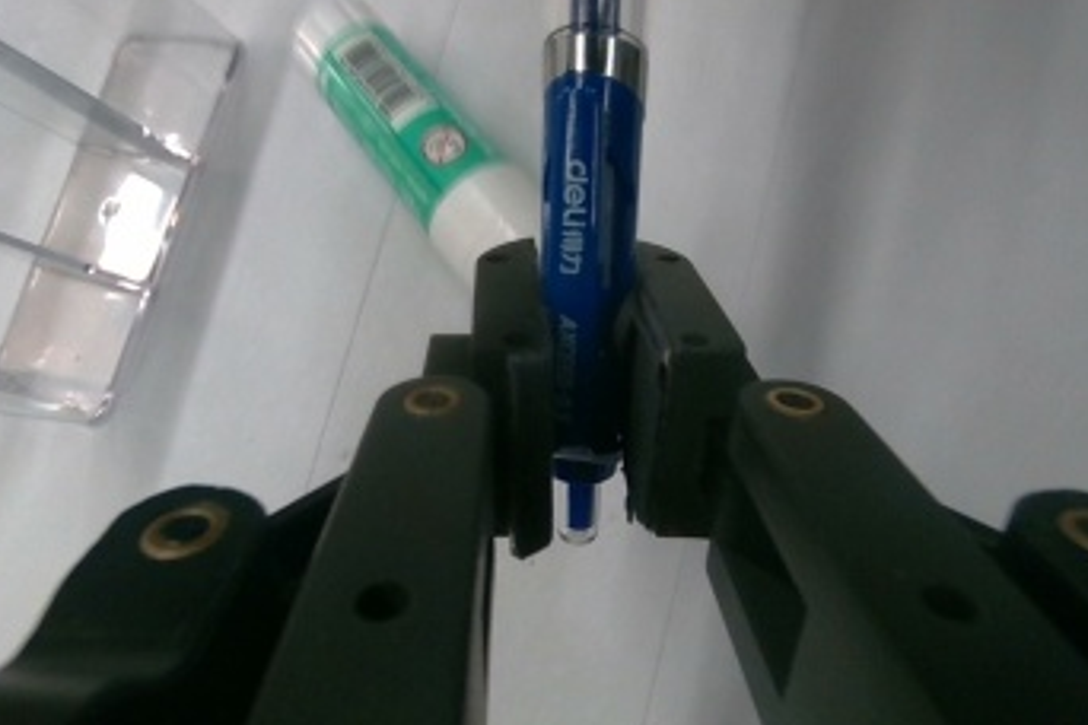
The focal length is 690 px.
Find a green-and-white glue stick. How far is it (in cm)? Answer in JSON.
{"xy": [411, 119], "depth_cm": 15.3}
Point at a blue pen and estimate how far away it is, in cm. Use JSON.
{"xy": [586, 252], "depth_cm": 9.4}
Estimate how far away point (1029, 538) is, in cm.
6.2
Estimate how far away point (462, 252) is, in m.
0.145
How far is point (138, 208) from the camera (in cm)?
21.3
